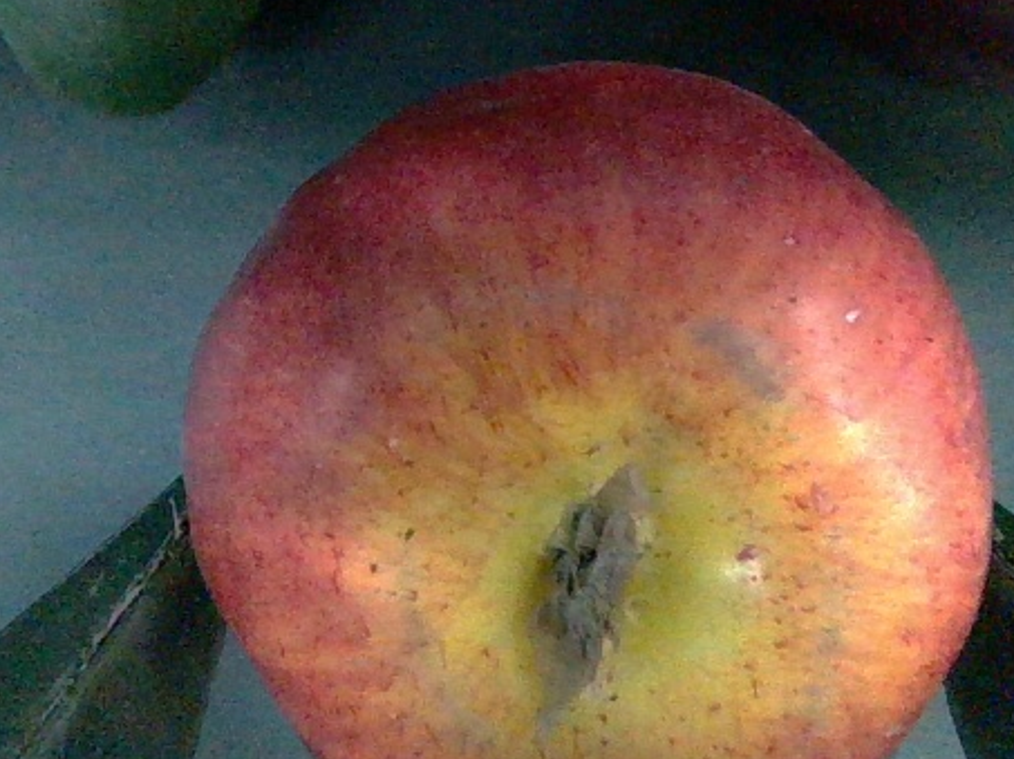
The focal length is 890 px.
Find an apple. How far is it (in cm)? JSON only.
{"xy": [589, 460], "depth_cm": 6.0}
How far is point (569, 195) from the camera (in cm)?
6.2
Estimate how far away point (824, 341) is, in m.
0.060
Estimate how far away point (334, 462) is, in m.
0.062
